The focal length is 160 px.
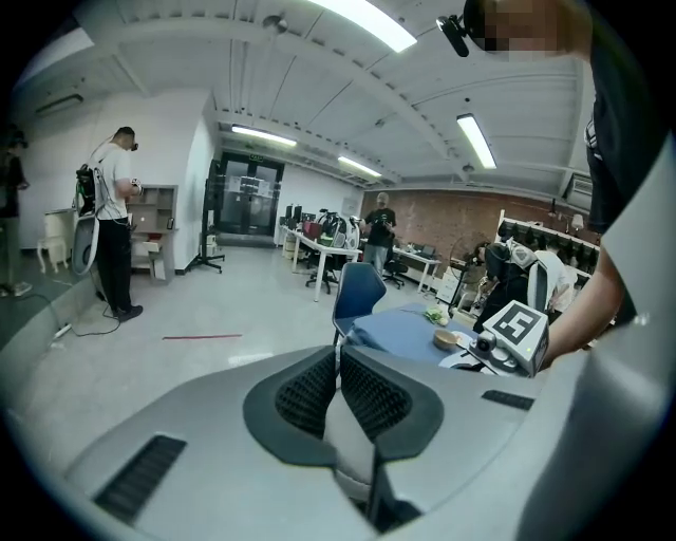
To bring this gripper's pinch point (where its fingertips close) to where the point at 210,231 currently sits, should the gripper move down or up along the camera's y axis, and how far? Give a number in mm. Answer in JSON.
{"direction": "up", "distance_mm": 663}

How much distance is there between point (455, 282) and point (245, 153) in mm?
6331

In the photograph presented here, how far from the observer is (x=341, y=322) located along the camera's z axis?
105.9cm

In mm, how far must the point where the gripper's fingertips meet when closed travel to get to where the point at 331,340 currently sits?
1532

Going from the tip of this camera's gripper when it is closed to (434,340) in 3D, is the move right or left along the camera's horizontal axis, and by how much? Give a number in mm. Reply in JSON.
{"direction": "right", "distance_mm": 429}

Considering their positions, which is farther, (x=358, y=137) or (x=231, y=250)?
(x=231, y=250)

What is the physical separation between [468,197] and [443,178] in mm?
857

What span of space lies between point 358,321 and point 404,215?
454.6 cm

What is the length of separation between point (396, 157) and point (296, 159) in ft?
9.182

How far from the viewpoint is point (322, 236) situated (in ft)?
6.492

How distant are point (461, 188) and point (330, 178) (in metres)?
3.979

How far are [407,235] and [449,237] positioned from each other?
4.030ft

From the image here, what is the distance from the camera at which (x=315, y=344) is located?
138.4cm

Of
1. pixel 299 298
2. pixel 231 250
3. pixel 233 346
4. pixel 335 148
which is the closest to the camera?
pixel 233 346

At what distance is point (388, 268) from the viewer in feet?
12.120

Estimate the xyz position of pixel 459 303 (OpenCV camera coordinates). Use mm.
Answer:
(1515, 444, 1682)

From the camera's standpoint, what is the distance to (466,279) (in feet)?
8.749

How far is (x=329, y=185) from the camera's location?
5144 millimetres

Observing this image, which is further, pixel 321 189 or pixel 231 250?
pixel 321 189

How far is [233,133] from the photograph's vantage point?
2.700 metres

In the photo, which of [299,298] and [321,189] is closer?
[299,298]

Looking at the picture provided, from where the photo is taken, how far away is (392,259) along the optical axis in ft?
12.567

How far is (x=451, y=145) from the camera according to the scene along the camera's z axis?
2072 millimetres

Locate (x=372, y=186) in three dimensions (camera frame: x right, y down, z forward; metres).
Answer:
(1.254, -2.946, 5.357)

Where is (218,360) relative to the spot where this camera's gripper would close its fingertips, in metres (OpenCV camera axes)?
(-0.905, 0.646, 0.831)

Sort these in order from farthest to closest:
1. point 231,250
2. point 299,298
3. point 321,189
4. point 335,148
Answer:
1. point 321,189
2. point 231,250
3. point 335,148
4. point 299,298

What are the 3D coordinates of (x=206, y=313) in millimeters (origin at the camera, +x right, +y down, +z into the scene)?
(-1384, 480, 1386)
